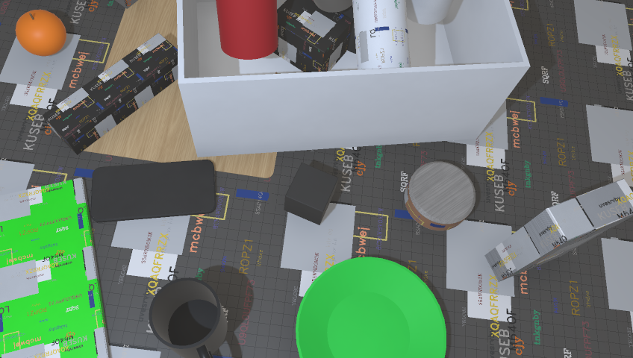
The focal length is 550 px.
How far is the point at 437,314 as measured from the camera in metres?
0.63

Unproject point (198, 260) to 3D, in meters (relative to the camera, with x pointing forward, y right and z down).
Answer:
(0.655, -0.142, 0.098)

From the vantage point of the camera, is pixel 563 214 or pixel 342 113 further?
pixel 342 113

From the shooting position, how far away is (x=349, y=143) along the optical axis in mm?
724

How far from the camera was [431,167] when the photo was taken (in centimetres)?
69.3

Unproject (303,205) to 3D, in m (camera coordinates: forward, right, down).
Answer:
(0.648, -0.016, 0.032)

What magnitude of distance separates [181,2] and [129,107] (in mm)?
181

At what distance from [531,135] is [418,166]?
6.86 inches

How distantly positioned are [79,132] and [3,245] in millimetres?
157

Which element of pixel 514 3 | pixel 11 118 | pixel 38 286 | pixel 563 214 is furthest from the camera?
pixel 514 3

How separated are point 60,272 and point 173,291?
155 millimetres

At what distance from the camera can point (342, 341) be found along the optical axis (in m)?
0.63

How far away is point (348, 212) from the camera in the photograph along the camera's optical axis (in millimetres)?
696

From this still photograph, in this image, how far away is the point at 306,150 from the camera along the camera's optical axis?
727 mm

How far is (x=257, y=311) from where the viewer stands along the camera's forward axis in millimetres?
637

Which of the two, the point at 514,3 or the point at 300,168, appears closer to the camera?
the point at 300,168

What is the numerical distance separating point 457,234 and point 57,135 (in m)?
0.53

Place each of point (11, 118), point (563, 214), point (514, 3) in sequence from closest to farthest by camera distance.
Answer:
1. point (563, 214)
2. point (11, 118)
3. point (514, 3)

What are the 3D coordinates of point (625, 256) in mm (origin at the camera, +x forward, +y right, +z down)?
(703, 398, 100)

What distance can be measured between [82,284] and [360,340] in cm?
32.5

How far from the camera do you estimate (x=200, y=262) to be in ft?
2.15

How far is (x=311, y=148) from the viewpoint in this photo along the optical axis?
725 millimetres
